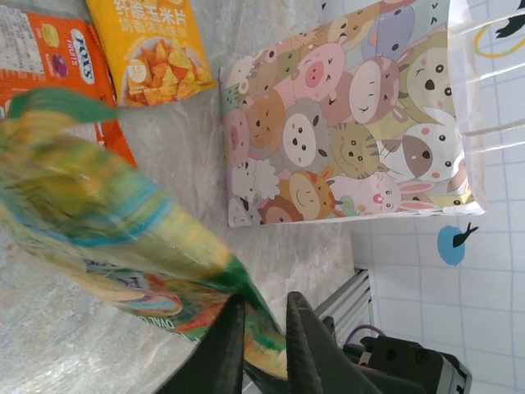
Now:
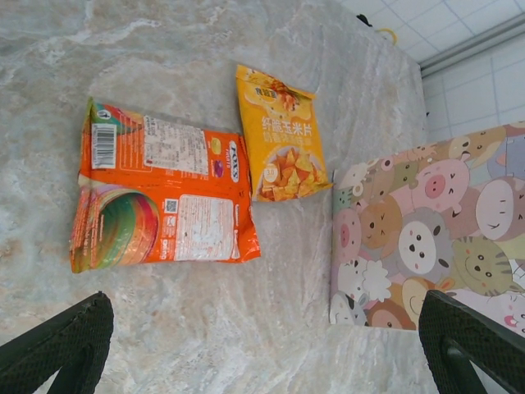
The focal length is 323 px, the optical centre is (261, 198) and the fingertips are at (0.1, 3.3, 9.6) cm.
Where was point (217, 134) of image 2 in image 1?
[50, 19]
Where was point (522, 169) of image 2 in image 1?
[390, 47]
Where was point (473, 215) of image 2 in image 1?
[347, 100]
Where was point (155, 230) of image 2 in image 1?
out of view
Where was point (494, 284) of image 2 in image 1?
[364, 167]
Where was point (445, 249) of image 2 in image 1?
[323, 138]
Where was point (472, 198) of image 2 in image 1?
[347, 82]
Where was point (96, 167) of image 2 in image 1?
out of view
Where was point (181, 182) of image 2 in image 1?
[2, 84]
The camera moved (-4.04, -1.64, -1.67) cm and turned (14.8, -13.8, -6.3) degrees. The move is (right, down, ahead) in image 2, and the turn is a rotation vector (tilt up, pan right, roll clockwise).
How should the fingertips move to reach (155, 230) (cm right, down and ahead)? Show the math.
Match in image 1: out of view, so can't triangulate
Depth by eye ≈ 26.0 cm
Right of the camera = (x − centre x) × depth / focal length = (155 − 261) × 26.0 / 323 = -8.5 cm
Down from the camera = (y − centre y) × depth / focal length = (230 − 198) × 26.0 / 323 = 2.6 cm
From the fingertips = (right, down, depth) − fingertips = (-8.5, 2.6, 26.0) − (0.1, 3.3, 9.6) = (-8.6, -0.7, 16.4) cm
Between the fingers? no
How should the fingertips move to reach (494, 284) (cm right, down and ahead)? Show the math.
Match in image 1: (364, 167)
Lens distortion: small, but the point shifts too little to triangulate reliably
Depth by eye ≈ 26.4 cm
Right of the camera ≈ 19.3 cm
Down from the camera ≈ 7.1 cm
From the fingertips = (right, down, depth) − fingertips = (19.3, 7.1, 26.4) − (0.1, 3.3, 9.6) = (19.2, 3.8, 16.8) cm
Between the fingers? no
